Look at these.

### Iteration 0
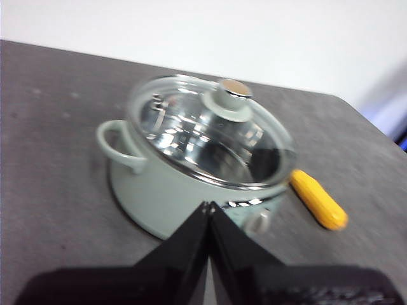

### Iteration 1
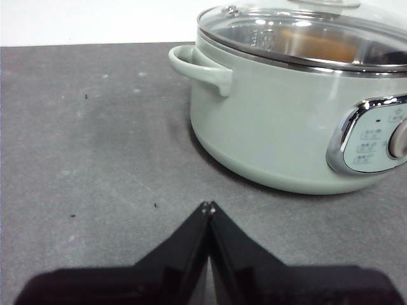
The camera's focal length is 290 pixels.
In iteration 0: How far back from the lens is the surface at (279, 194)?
I'd say 35 cm.
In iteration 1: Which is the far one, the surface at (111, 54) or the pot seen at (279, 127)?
The surface at (111, 54) is the more distant one.
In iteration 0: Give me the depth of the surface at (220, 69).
87 cm.
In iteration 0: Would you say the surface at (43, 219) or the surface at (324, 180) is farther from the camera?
the surface at (324, 180)
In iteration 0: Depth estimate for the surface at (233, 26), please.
Looks like 79 cm.
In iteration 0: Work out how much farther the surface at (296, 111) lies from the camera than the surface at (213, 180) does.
57 cm farther.
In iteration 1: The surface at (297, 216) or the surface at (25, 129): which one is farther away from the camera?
The surface at (25, 129) is further.
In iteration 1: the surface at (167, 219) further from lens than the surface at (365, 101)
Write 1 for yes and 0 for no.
1
